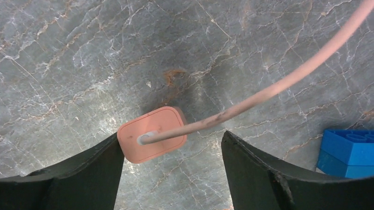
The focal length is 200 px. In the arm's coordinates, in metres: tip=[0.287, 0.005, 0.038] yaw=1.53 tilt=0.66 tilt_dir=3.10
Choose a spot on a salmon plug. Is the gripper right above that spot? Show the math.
Salmon plug: at (152, 134)
Where the gripper would land: (173, 135)
Offset right in the image ≈ -0.013 m
Offset up in the image ≈ 0.007 m
Image right, in the arm's axes = (cos(yaw), sin(yaw)) = (cos(1.53), sin(1.53)) = (0.041, 0.999)
Image up, in the arm's axes = (-sin(yaw), cos(yaw)) = (-0.999, 0.041)
Move = offset right × image right + offset up × image up = -0.013 × (0.041, 0.999) + 0.007 × (-0.999, 0.041) = (-0.008, -0.013) m
Goal = tip + move = (0.287, 0.005) + (-0.008, -0.013) = (0.279, -0.008) m
Distance to move = √((-0.008)² + (-0.013)²) = 0.015 m
Lined up (within 0.02 m)? 0.015 < 0.02, so yes
